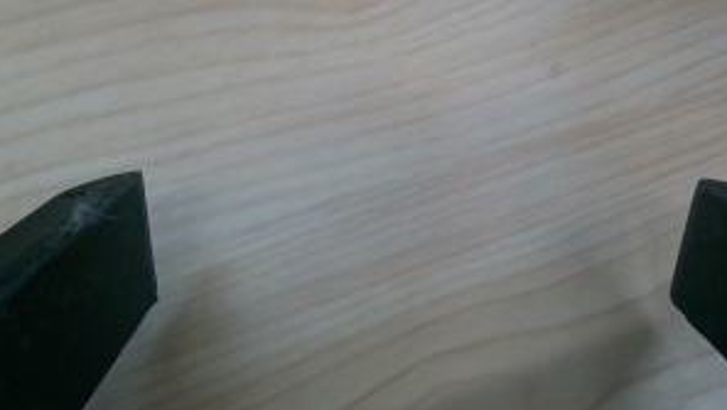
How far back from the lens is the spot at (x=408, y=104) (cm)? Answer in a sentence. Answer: Seen from the camera, the spot at (x=408, y=104) lies at a depth of 12.1cm.
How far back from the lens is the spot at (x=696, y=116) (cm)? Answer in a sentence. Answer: Seen from the camera, the spot at (x=696, y=116) lies at a depth of 12.0cm.
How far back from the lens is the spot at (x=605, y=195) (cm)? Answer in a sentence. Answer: Seen from the camera, the spot at (x=605, y=195) lies at a depth of 11.2cm.
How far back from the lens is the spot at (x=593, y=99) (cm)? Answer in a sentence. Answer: Seen from the camera, the spot at (x=593, y=99) lies at a depth of 12.1cm.
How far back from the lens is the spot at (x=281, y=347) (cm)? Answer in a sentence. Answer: Seen from the camera, the spot at (x=281, y=347) lies at a depth of 10.1cm.
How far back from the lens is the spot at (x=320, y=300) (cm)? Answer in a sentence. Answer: Seen from the camera, the spot at (x=320, y=300) lies at a depth of 10.4cm.
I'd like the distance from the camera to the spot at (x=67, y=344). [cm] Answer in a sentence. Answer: The distance between the camera and the spot at (x=67, y=344) comes out to 6.6cm.
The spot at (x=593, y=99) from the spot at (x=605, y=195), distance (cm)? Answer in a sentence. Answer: As the crow flies, the spot at (x=593, y=99) to the spot at (x=605, y=195) is 2.4cm.
